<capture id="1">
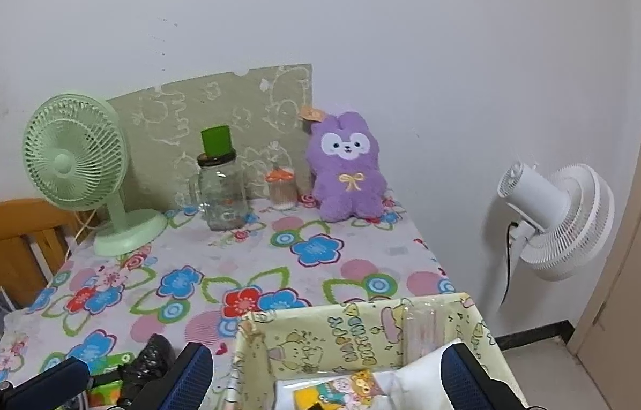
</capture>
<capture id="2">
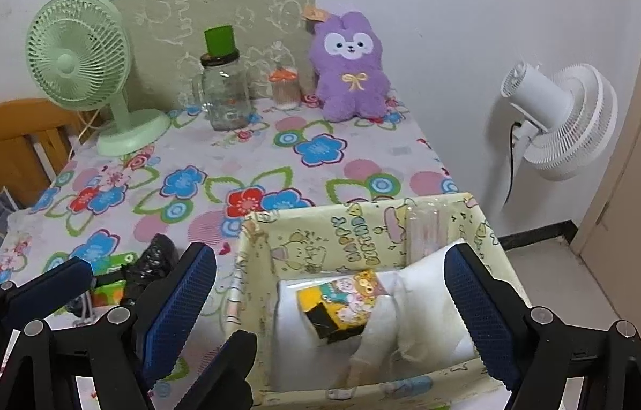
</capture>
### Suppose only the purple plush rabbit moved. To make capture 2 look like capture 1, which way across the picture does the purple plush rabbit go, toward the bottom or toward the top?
toward the bottom

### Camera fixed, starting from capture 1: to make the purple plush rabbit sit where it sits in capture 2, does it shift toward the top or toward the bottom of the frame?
toward the top

